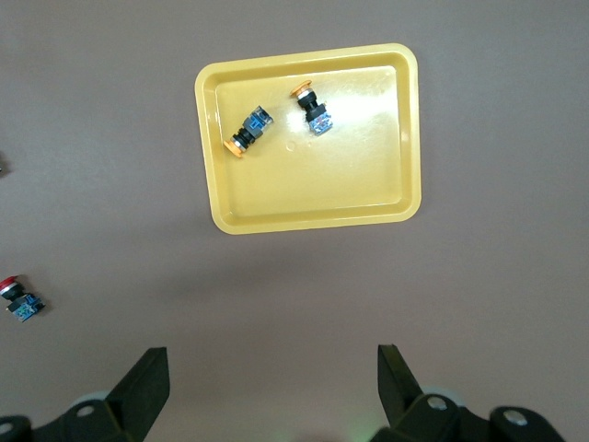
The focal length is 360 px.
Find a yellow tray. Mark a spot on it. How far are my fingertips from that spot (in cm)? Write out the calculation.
Where the fingertips would meet: pixel (273, 352), depth ≈ 16.4 cm
Yellow tray: pixel (352, 175), depth ≈ 57.6 cm
Ahead = object depth − fingertip depth = 57.6 − 16.4 = 41.2 cm
Right of the fingertips ≈ 10.2 cm
Down from the fingertips ≈ -13.6 cm
Total distance = √(ahead² + right² + down²) = √(41.2² + 10.2² + (-13.6)²) = 44.6 cm
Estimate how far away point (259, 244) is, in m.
0.606
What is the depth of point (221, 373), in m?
0.659
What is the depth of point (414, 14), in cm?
52.2
